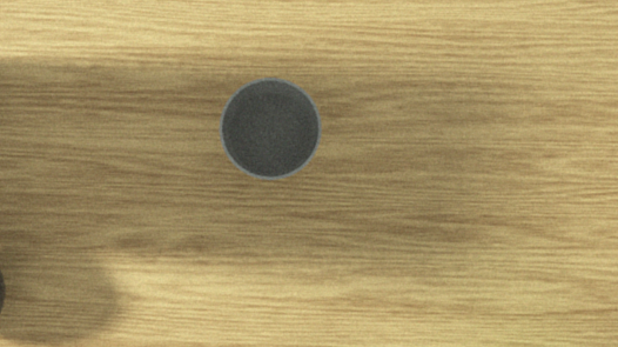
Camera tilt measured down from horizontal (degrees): 87
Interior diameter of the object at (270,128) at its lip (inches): 2.0
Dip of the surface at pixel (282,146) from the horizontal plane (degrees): 0
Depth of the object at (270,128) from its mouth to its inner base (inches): 1.7
